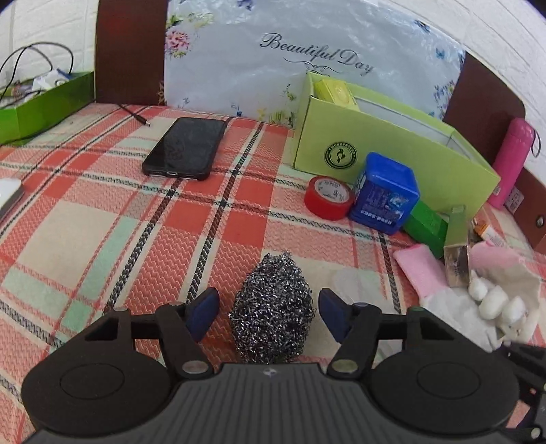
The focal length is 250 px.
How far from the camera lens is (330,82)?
11.62 inches

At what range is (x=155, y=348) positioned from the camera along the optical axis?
0.411 ft

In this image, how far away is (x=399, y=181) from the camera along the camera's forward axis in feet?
0.673

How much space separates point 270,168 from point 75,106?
16.03 inches

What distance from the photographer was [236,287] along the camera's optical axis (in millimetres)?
170

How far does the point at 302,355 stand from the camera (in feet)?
0.469

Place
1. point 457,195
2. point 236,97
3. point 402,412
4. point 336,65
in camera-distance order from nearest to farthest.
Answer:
1. point 402,412
2. point 457,195
3. point 336,65
4. point 236,97

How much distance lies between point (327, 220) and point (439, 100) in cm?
32.8

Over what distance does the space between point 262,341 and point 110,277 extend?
0.118 metres

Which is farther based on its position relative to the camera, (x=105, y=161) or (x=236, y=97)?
(x=236, y=97)

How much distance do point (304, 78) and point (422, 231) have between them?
0.922 feet

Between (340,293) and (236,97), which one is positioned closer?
(340,293)

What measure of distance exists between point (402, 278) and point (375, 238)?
0.048 metres

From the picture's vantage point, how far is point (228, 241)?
0.197m

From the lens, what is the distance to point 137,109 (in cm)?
35.3

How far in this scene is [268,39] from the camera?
300 millimetres

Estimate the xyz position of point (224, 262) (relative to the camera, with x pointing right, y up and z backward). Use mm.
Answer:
(-33, -23, -182)

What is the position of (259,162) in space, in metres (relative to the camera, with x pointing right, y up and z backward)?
(-0.011, 0.078, -0.279)

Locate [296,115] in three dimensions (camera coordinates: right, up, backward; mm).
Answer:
(44, 190, -384)

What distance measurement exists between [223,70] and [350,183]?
26.7 cm

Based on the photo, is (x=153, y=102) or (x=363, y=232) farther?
(x=153, y=102)

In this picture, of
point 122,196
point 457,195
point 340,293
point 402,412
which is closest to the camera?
point 402,412

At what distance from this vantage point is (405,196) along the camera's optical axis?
20.4cm
